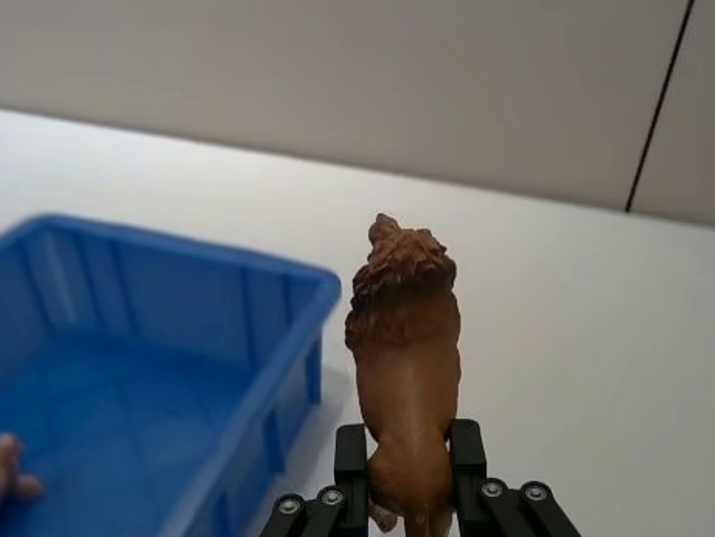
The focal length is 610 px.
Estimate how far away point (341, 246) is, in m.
0.458
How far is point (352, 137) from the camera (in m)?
0.557
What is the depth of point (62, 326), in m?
0.350
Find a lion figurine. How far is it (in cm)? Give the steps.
Pixel: (403, 363)
Edge pixels: (358, 390), (457, 390)
Apparent size = 457 - 358 = 99 px
Actual size ~ 2.7 cm
Distance = focal length * actual size / apparent size = 610 * 2.7 / 99 = 16.6 cm
